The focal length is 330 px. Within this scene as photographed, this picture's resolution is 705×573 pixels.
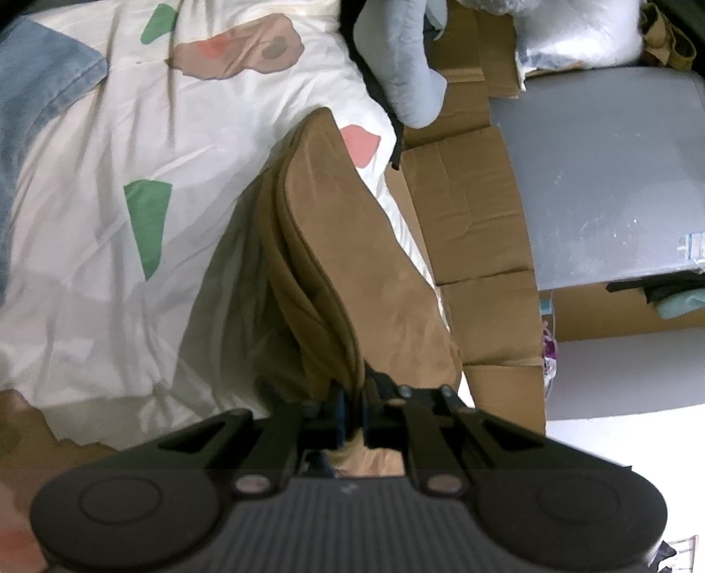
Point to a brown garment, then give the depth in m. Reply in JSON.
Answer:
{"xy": [344, 247], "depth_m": 0.363}

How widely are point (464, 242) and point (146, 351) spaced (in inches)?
23.79

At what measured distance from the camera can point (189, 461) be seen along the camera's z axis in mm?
63

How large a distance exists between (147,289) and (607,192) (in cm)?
72.2

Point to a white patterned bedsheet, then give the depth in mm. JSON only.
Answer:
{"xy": [110, 146], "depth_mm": 161}

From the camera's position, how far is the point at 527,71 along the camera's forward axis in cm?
39.5

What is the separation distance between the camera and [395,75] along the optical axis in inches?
13.31

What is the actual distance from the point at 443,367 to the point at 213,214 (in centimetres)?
49.5

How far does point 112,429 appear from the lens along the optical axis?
6.25 inches

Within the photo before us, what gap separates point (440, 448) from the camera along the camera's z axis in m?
0.073

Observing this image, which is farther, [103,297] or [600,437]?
[600,437]

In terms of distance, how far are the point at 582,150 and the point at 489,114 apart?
19.4 cm

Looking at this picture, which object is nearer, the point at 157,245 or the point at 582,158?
the point at 157,245

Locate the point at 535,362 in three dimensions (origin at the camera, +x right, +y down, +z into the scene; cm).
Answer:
(42.3, 12.2, 64.7)

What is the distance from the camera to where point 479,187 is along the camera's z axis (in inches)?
22.38

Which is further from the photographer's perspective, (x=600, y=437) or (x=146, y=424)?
(x=600, y=437)

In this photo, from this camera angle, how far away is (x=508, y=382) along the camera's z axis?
721mm

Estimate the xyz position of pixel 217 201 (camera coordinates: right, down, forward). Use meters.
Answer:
(-0.106, -0.086, 0.241)

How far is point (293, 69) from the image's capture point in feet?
0.900
